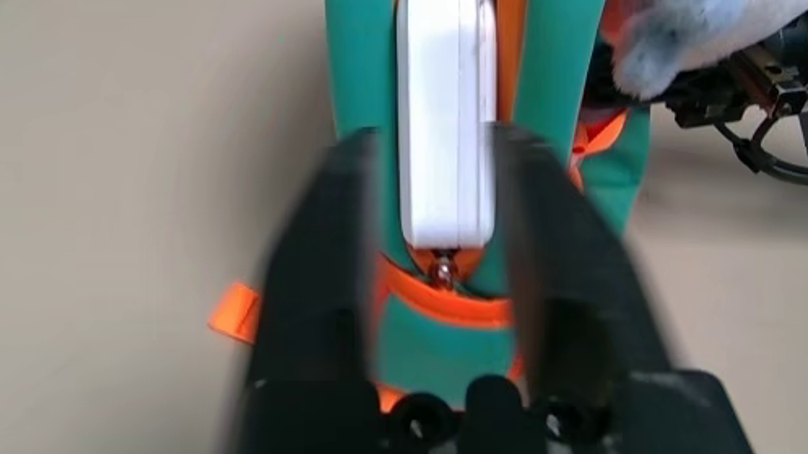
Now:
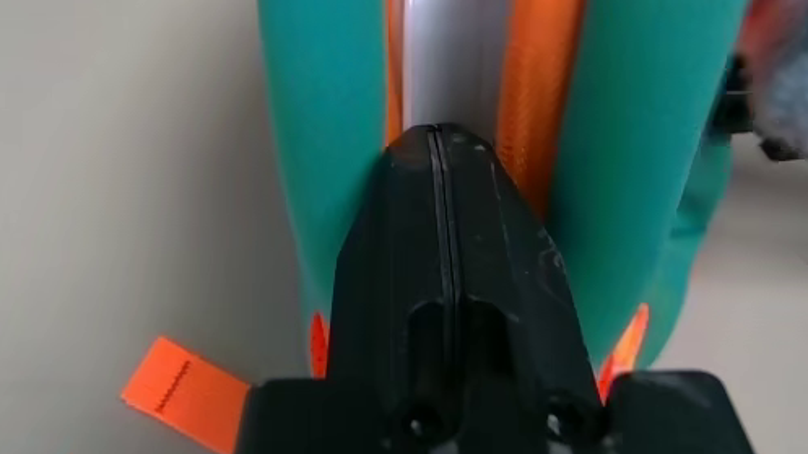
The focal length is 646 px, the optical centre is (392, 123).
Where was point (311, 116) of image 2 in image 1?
[370, 74]
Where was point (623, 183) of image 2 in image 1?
[531, 103]
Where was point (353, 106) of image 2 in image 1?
[392, 69]
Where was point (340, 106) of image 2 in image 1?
[385, 68]
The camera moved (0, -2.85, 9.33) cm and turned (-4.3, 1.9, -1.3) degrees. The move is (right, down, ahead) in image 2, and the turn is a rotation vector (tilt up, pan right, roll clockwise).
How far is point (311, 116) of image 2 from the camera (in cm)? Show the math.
Match in image 1: (370, 74)
Lens distortion: small
With the camera's turn undone = (370, 74) rotated by (4.3, -1.9, 1.3) degrees = (350, 24)
Shift in y = 24 - 116 = -92 px
Pixels from centre = 24 - 123 = -99 px
Depth = (focal length · move down - pixels from centre · move ahead) / shift = (646 · (-2.85) - (-99) · 9.33) / (-92) = (-1841.1 - (-923.67)) / (-92) = -917.43 / (-92) = 10.0 cm
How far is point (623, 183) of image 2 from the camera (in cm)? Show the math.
Match in image 1: (531, 103)
Lens distortion: small
With the camera's turn undone = (531, 103) rotated by (4.3, -1.9, 1.3) degrees = (510, 57)
Shift in y = 57 - 183 = -126 px
Pixels from centre = 57 - 123 = -66 px
Depth = (focal length · move down - pixels from centre · move ahead) / shift = (646 · (-2.85) - (-66) · 9.33) / (-126) = (-1841.1 - (-615.78)) / (-126) = -1225.32 / (-126) = 9.7 cm
